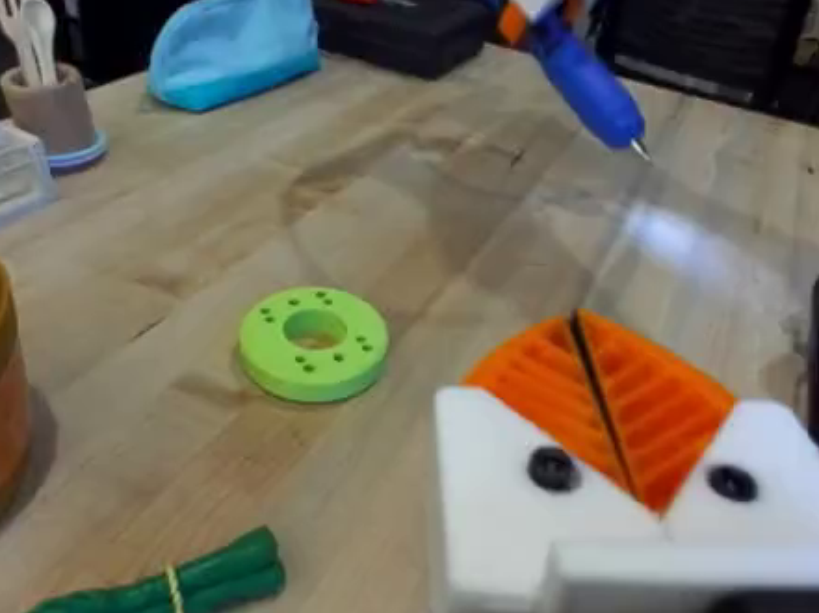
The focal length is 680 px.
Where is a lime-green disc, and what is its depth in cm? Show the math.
Position in the image: (314, 340)
Edges: (240, 345), (387, 345)
Size in pixels = 387 - 240 = 147 px
Actual size ≈ 8.5 cm
Distance from the camera = focal length · actual size / size in pixels = 680 · 8.5 / 147 = 39.3 cm
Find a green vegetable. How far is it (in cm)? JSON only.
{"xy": [234, 576], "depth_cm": 27.7}
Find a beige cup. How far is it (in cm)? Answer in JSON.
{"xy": [49, 108], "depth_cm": 52.5}
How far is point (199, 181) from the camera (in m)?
0.570
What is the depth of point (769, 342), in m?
0.474
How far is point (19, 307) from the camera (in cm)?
42.1
